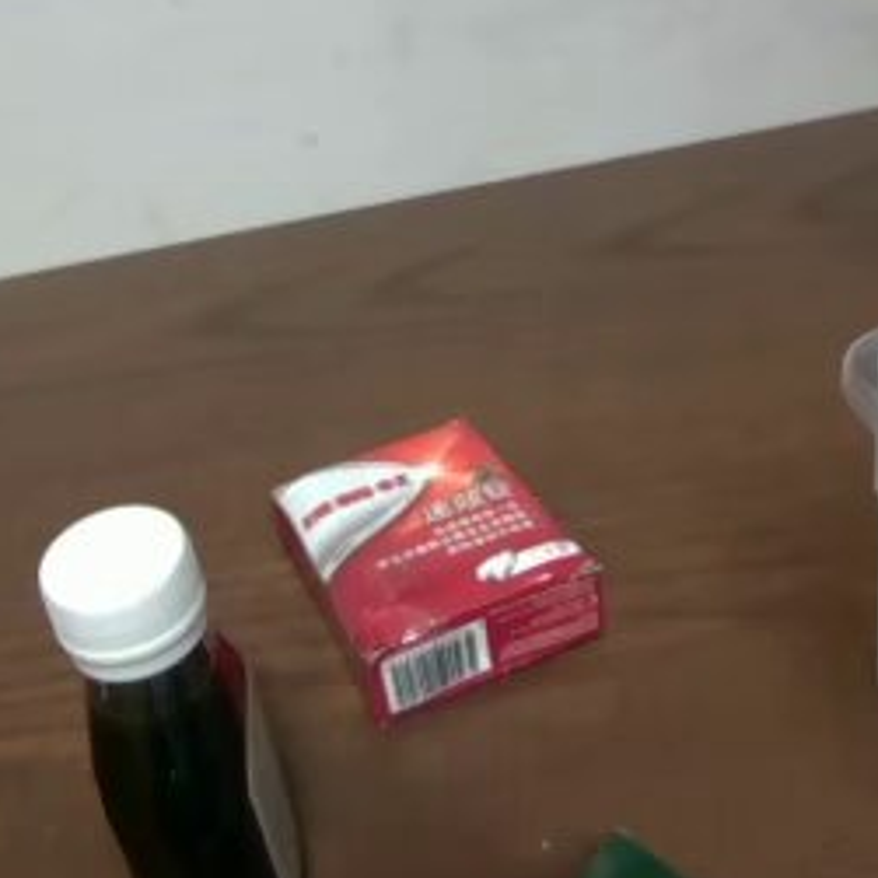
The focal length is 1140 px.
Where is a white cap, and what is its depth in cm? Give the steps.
Location: (120, 575)
Opposite edges: (98, 512), (151, 672)
Apparent size = √((151 - 98)² + (672 - 512)²) = 169 px
Actual size ≈ 3.4 cm
Distance from the camera = focal length · actual size / apparent size = 1140 · 3.4 / 169 = 22.9 cm
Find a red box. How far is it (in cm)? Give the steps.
Location: (449, 571)
Opposite edges: (327, 608), (546, 514)
Apparent size = √((546 - 327)² + (608 - 514)²) = 238 px
Actual size ≈ 6.8 cm
Distance from the camera = focal length · actual size / apparent size = 1140 · 6.8 / 238 = 32.6 cm
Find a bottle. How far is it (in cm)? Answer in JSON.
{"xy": [190, 781], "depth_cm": 23.1}
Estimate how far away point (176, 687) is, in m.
0.225
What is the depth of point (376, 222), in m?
0.602
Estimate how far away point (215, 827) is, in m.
0.236
